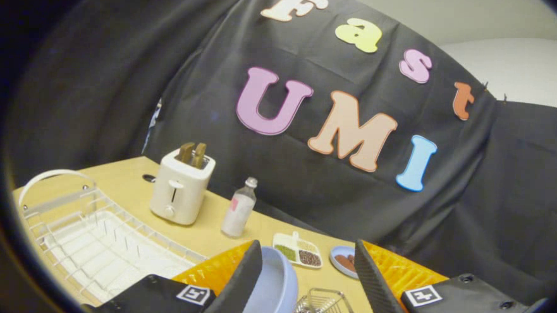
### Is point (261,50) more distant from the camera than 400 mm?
Yes.

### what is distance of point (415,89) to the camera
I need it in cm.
It's about 90.5 cm away.

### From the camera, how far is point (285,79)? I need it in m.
0.935 m.

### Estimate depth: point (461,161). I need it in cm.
Roughly 84.8 cm from the viewpoint.

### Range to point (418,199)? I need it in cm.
About 87.3 cm from the camera.

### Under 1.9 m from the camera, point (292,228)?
Yes.

